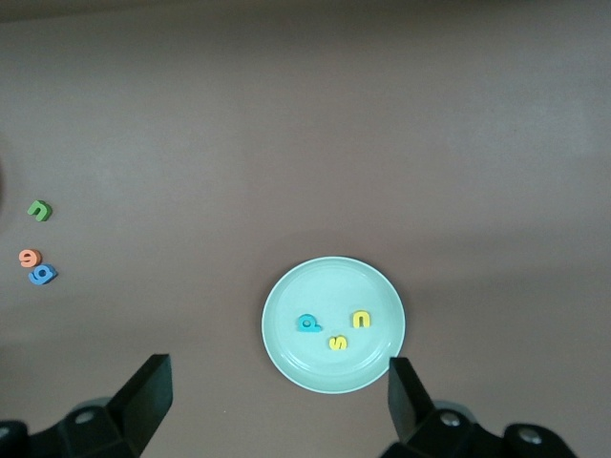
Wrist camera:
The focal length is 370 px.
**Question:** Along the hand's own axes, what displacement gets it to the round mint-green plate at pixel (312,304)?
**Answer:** Right 0.021 meters, down 0.088 meters and forward 0.355 meters

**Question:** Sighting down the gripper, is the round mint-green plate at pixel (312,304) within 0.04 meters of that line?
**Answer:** No

